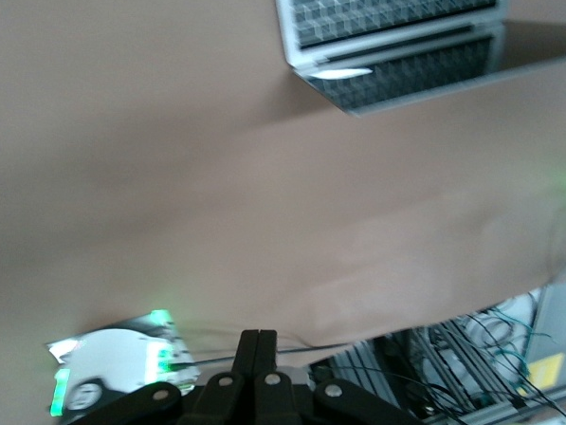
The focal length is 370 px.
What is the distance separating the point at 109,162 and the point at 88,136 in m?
0.040

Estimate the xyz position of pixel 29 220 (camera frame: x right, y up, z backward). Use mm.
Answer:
(-338, -11, -486)

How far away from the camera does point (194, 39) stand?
1.393ft

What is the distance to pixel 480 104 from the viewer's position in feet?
1.814

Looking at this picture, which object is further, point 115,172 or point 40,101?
point 115,172

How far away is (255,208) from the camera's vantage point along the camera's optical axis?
0.555 meters

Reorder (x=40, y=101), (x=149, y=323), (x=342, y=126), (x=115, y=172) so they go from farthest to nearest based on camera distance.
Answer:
1. (x=149, y=323)
2. (x=342, y=126)
3. (x=115, y=172)
4. (x=40, y=101)

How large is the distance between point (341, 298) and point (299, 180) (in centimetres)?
27.1

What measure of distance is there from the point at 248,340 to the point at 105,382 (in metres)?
0.504

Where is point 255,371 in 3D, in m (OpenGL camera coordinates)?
(-0.009, -0.054, -0.125)

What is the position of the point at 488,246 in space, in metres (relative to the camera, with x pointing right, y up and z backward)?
(0.404, -0.066, -0.717)

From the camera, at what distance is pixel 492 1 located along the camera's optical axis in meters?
0.475

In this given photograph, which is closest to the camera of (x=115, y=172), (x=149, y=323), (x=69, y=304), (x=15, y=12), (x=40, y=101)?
(x=15, y=12)

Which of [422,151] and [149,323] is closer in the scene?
[422,151]

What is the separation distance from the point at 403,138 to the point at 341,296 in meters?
0.311

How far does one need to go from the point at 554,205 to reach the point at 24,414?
1.061 metres

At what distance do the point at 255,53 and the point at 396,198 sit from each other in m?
0.323

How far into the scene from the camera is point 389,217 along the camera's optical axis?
0.624 meters

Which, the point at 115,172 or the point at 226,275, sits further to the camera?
the point at 226,275

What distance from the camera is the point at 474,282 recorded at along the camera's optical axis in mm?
763

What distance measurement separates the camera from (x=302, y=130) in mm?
511

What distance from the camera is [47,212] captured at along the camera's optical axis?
0.487 m

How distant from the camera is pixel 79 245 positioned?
0.521 meters
